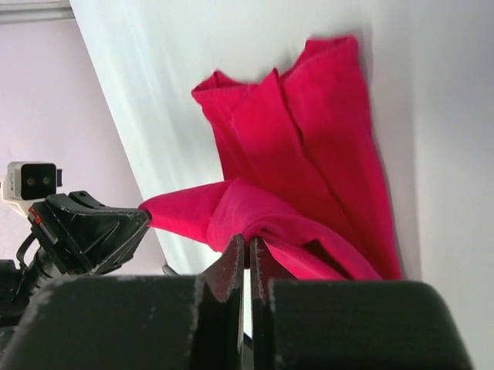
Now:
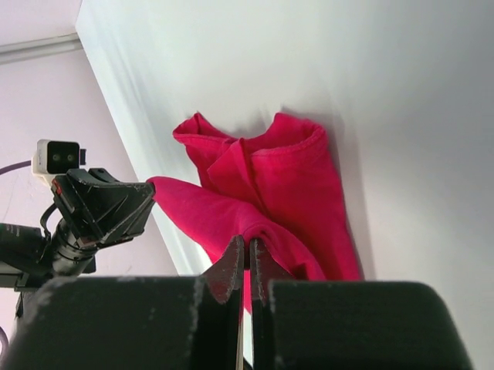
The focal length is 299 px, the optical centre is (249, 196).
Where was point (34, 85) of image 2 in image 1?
[19, 54]
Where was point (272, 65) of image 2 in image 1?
out of view
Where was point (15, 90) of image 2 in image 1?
out of view
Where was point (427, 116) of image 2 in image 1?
out of view
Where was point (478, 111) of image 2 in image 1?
out of view
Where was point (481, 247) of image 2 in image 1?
out of view
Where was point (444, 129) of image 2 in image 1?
out of view
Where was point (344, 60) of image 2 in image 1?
out of view
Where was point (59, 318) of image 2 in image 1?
on the gripper
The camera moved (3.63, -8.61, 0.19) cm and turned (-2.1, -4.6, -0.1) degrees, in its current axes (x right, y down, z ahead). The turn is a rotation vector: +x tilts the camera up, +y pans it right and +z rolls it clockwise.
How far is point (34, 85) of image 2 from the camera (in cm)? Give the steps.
Same point in image 1: (19, 54)
Lens distortion: too large to triangulate
Depth by eye ≈ 65.9 cm
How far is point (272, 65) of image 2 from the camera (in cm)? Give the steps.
Same point in image 1: out of view, so can't triangulate
Depth by eye ≈ 20.2 cm
